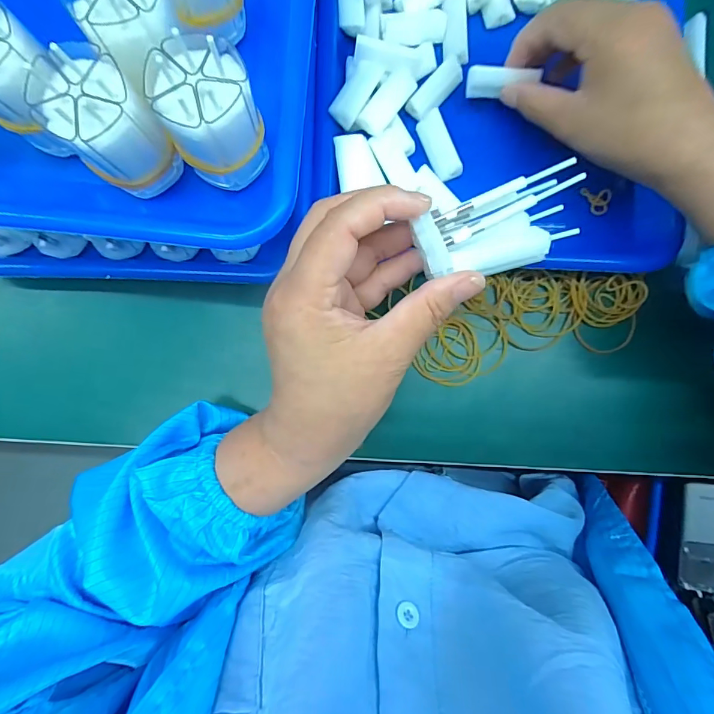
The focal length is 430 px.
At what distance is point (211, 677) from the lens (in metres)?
0.180

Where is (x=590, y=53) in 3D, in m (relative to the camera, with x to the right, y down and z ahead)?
(0.128, -0.166, 0.237)

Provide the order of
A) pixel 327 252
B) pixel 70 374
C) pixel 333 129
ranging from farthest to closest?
pixel 70 374 → pixel 333 129 → pixel 327 252

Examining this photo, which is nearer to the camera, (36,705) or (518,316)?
(36,705)

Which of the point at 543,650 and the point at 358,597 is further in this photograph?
the point at 358,597

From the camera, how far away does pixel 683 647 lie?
7.83 inches

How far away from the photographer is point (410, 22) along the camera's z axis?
30.9 cm

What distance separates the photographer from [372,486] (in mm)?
305

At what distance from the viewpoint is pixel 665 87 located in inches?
8.87

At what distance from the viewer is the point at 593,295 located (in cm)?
31.0

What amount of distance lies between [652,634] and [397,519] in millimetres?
147

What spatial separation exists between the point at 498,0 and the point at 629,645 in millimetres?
407

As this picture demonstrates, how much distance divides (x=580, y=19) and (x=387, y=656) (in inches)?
13.55

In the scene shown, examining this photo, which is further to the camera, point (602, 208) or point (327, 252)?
point (602, 208)

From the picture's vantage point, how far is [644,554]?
26.7cm

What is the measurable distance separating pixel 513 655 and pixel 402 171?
0.283 m

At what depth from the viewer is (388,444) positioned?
313mm

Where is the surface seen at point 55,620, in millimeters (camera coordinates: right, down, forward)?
(-155, 136, 223)

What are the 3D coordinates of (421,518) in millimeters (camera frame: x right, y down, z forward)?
(44, 111, 298)

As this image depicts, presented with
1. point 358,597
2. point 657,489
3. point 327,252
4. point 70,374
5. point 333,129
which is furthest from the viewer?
point 657,489

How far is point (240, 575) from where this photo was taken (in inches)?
9.48

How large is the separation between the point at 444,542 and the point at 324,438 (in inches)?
5.79

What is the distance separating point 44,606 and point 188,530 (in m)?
0.087
